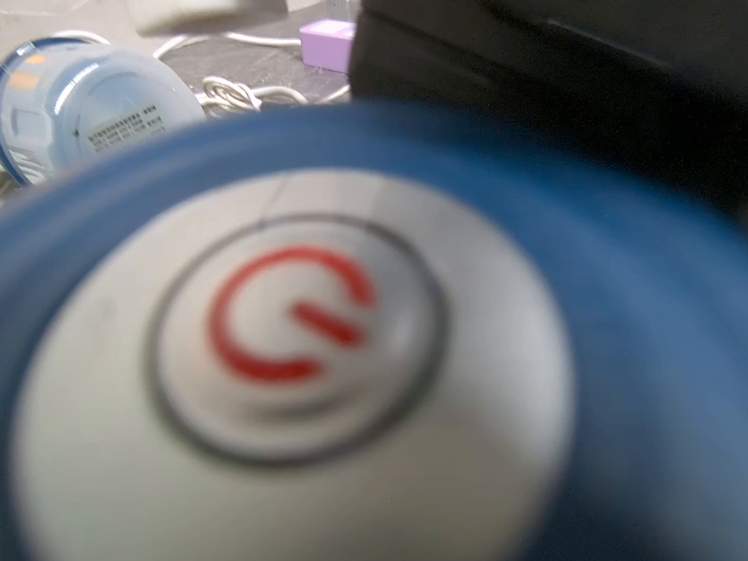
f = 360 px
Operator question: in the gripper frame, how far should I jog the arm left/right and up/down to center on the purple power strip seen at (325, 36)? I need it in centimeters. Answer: You'd move 3.0 centimeters to the left and 15.4 centimeters up.
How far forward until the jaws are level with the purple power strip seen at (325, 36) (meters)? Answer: 0.390 meters in the pointing direction.
